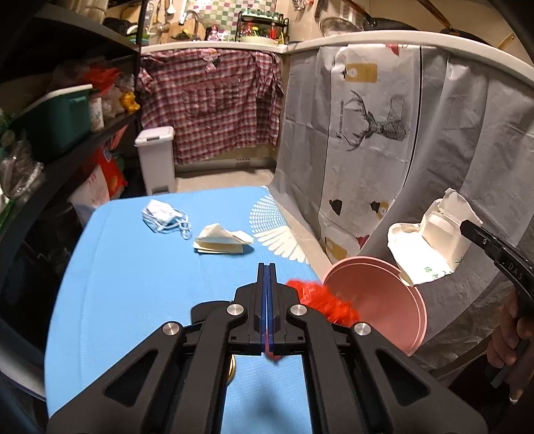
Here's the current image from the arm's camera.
Question: The camera defines the axes x right, y down, z forward. What's the position of the face mask relative to it in mm?
Answer: [-211, -3, 367]

